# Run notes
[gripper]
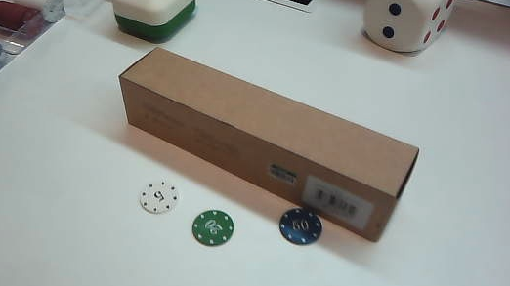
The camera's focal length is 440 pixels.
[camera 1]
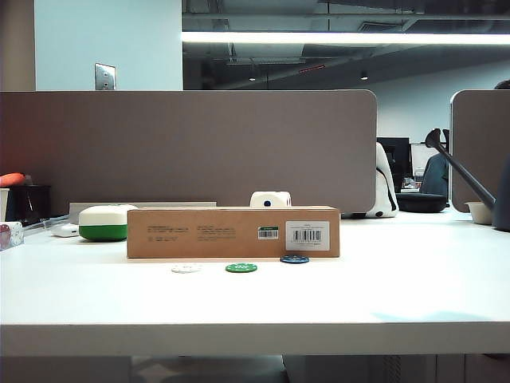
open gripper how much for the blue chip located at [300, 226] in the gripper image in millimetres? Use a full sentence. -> The span of the blue chip located at [300, 226] in the gripper image from edge to edge is 38mm.
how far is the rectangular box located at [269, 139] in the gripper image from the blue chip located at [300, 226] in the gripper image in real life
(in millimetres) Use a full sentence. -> Measured in 3D, the distance from the blue chip located at [300, 226] in the gripper image to the rectangular box located at [269, 139] in the gripper image is 88mm.
